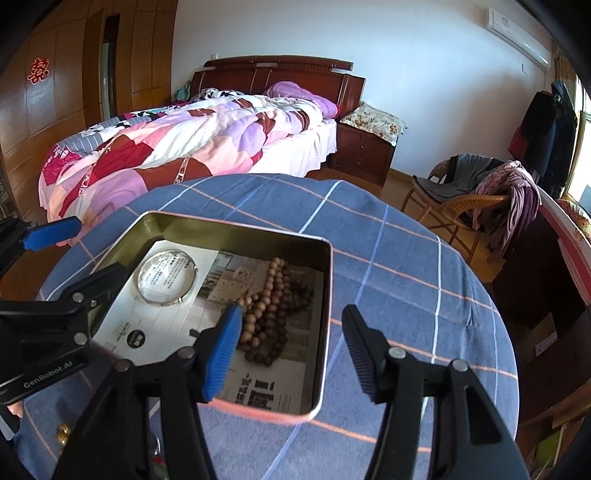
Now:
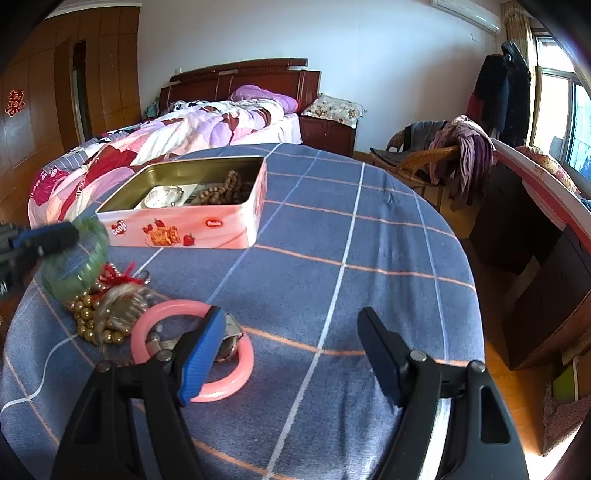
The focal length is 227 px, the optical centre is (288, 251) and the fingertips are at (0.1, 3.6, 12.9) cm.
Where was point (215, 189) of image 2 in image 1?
[249, 289]
